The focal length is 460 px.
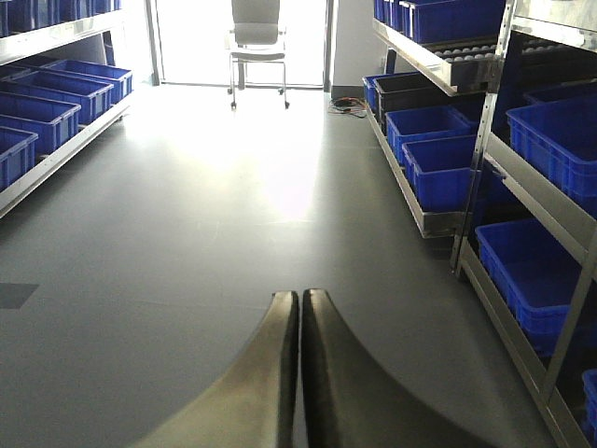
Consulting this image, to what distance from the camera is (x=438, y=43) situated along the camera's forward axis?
1936 millimetres

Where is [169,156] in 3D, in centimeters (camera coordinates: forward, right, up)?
(297.4, -82.5, 33.7)

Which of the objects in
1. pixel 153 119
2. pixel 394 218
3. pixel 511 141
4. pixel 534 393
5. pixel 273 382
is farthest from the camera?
pixel 153 119

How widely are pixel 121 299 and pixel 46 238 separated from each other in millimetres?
634

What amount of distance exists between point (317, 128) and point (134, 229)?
5.905ft

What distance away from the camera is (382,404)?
0.223ft

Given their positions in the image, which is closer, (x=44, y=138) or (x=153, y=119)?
(x=44, y=138)

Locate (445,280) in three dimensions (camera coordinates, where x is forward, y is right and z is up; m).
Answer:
(1.751, 0.561, -0.273)

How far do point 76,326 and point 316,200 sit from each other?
1269mm

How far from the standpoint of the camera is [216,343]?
1459 mm

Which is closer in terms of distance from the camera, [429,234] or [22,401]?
[22,401]

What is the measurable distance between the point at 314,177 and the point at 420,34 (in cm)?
99.6

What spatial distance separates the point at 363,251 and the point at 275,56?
8.415ft

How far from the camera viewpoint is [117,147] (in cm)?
312.9

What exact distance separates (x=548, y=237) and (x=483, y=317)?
33.7 centimetres

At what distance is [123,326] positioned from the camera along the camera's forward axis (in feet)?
5.03

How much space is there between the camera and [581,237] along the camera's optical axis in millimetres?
1002

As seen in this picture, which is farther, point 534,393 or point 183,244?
point 183,244

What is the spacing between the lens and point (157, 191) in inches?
97.74

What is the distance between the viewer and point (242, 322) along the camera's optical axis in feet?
5.09

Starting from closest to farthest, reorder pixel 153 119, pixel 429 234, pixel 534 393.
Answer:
pixel 534 393, pixel 429 234, pixel 153 119

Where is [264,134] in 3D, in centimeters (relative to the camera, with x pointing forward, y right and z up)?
(336.3, -24.1, 53.9)

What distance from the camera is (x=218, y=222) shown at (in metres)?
2.18
